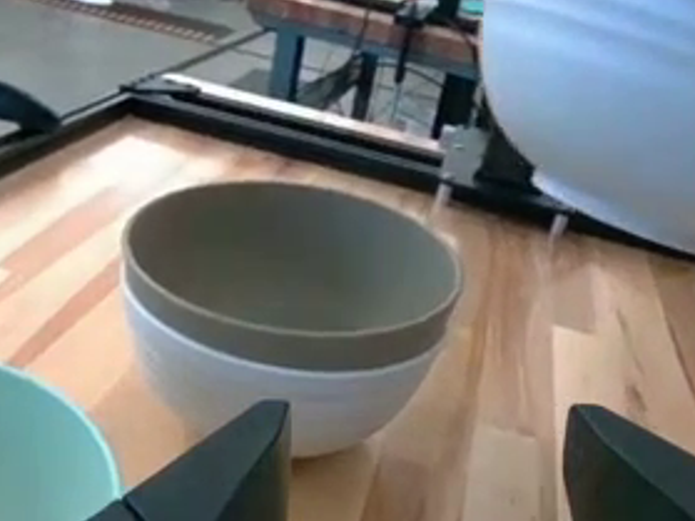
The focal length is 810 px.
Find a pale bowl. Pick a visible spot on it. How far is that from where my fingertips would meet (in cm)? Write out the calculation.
Where the fingertips would meet: pixel (444, 444), depth: about 11.0 cm
Pale bowl: pixel (285, 377), depth: about 31.0 cm
Ahead = object depth - fingertip depth = 31.0 - 11.0 = 20.0 cm
Right of the fingertips: about -4.2 cm
Down from the fingertips: about 0.9 cm
Distance = sqrt(ahead^2 + right^2 + down^2) = sqrt(20.0^2 + (-4.2)^2 + 0.9^2) = 20.5 cm
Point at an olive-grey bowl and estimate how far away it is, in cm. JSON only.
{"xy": [290, 265], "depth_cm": 42.5}
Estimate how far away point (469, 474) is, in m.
0.396
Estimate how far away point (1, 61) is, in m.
3.971
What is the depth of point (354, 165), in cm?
76.7
